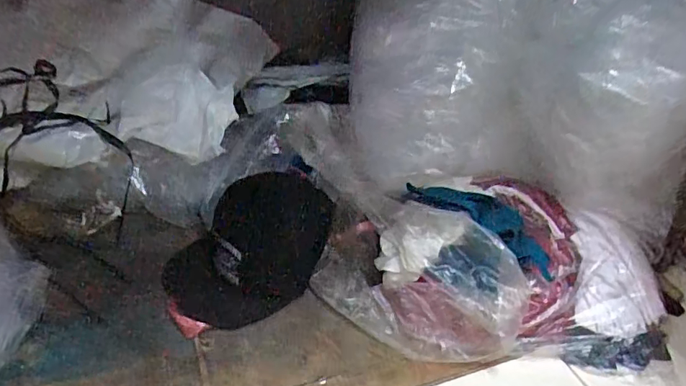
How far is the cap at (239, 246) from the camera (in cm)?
74.0
